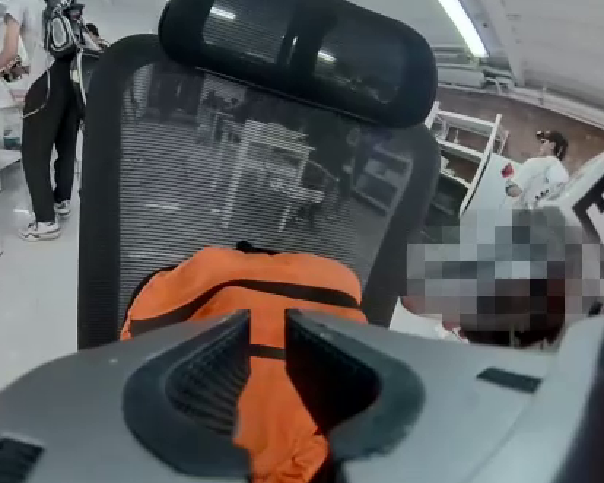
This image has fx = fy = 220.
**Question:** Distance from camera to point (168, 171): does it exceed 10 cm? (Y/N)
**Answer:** Y

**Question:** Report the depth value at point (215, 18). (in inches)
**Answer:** Point (215, 18) sits about 6.2 in away.

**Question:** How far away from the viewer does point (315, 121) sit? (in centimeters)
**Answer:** The camera is 28.2 cm from point (315, 121).

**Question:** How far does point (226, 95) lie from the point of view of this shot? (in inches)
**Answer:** The depth is 8.9 in.

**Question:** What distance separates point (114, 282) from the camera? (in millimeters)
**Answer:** 220 mm or so.

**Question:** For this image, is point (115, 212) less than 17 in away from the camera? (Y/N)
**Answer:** Y

